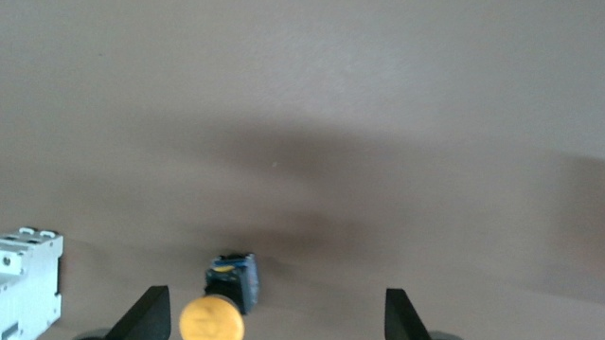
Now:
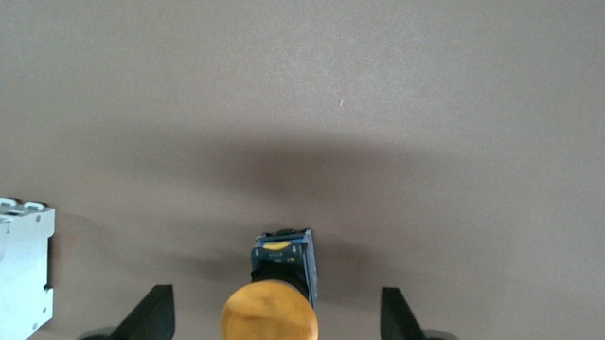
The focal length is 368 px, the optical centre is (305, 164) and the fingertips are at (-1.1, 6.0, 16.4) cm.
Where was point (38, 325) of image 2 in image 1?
[50, 322]
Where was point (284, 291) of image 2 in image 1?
[220, 303]
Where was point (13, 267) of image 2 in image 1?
[34, 281]
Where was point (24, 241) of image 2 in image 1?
[41, 262]
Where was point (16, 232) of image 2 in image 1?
[37, 256]
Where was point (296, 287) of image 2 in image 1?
[233, 300]
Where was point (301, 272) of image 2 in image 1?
[239, 288]
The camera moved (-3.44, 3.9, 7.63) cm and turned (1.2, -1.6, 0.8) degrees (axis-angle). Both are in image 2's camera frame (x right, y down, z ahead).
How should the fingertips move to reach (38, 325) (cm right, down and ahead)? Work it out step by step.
In image 1: (50, 322)
Lens distortion: small, but the shift is too small to rely on once the turn is undone
Depth ≈ 21.4 cm
Right of the camera ≈ -15.7 cm
Down from the camera ≈ 9.5 cm
Offset = (right, down, depth) - fingertips = (-15.7, 9.5, 21.4) - (-1.1, 6.0, 16.4) = (-14.6, 3.5, 5.0) cm
Between the fingers? no
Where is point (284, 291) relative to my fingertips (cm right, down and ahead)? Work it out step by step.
In image 1: (220, 303)
Lens distortion: small
Without the rotation = (220, 303) rotated by (-1.2, 1.6, -0.8) degrees = (232, 312)
Parallax in x = 232 - 284 = -52 px
Pixels from centre = 232 - 305 = -73 px
Depth = (focal length × move right - pixels from centre × move ahead) / parallax = (368 × (-3.44) - (-73) × 7.63) / (-52) = (-1265.92 - (-556.99)) / (-52) = -708.93 / (-52) = 13.6 cm
Right of the camera = (x - centre x) × depth / focal length = (284 - 305) × 13.6 / 368 = -0.8 cm
Down from the camera = (y - centre y) × depth / focal length = (291 - 164) × 13.6 / 368 = 4.7 cm
Offset = (right, down, depth) - fingertips = (-0.8, 4.7, 13.6) - (-1.1, 6.0, 16.4) = (0.3, -1.3, -2.8) cm
Between the fingers? maybe
